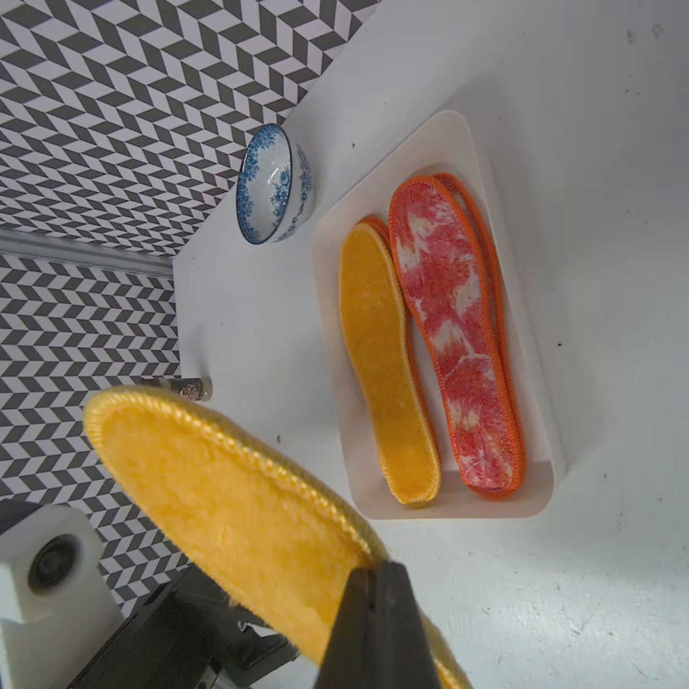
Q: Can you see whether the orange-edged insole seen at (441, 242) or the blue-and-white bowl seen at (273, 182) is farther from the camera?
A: the blue-and-white bowl
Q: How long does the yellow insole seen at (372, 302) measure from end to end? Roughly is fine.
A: about 23 centimeters
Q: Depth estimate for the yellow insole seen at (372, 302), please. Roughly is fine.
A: about 34 centimeters
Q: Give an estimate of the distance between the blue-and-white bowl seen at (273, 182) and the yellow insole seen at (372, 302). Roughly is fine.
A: about 24 centimeters
